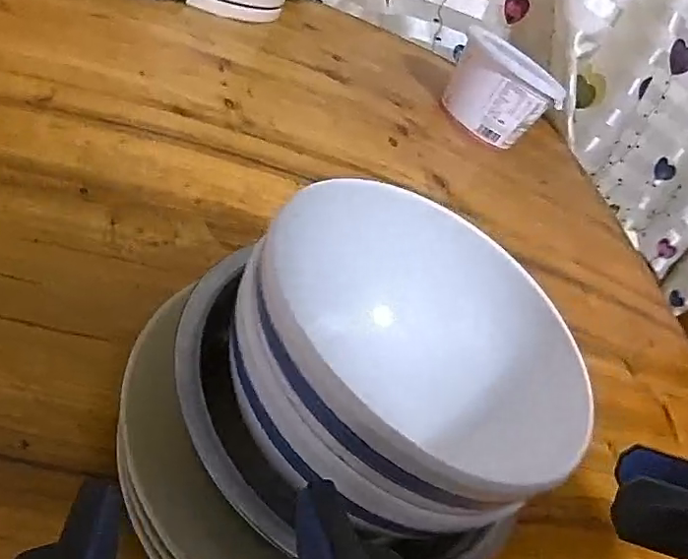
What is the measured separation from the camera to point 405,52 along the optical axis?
702 millimetres

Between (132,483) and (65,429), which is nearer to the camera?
(132,483)

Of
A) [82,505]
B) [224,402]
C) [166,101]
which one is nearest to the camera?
[82,505]

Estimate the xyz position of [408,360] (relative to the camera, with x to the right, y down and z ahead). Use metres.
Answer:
(0.021, 0.025, 0.193)

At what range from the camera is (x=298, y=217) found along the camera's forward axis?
16.8 cm

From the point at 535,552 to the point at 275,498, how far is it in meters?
0.183

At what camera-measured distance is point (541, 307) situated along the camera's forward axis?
20.4cm

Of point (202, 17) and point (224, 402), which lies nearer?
point (224, 402)

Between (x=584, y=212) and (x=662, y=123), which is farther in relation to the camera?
(x=662, y=123)

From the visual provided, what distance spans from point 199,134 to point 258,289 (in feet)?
0.772

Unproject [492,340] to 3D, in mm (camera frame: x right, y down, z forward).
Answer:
(51, 19, 202)

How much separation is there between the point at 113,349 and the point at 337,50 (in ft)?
1.476

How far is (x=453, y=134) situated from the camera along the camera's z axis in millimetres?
567

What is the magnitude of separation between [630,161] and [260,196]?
0.922 metres

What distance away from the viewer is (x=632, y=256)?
0.629 m

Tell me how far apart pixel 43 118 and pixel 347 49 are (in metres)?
0.377

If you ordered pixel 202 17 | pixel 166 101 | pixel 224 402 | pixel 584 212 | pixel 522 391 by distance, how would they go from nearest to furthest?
pixel 224 402 → pixel 522 391 → pixel 166 101 → pixel 202 17 → pixel 584 212

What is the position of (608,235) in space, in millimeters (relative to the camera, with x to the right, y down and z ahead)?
(295, -53, 624)

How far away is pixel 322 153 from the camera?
409mm

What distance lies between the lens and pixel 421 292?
0.205 meters

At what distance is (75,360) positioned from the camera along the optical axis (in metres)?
0.210

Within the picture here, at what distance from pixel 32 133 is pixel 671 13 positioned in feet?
2.759

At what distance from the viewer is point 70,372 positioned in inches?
8.09
